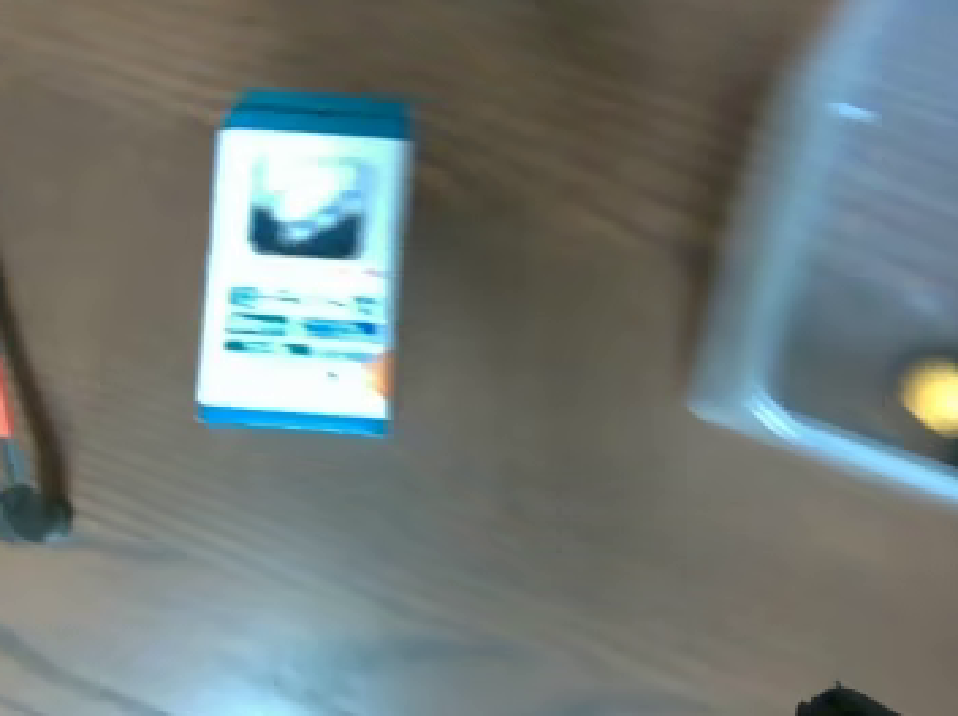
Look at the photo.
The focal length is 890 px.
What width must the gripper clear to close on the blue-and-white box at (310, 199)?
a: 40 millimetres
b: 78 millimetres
b
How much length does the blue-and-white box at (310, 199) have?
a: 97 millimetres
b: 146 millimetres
b
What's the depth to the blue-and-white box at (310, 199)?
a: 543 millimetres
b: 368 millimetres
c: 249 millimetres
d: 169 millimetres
b
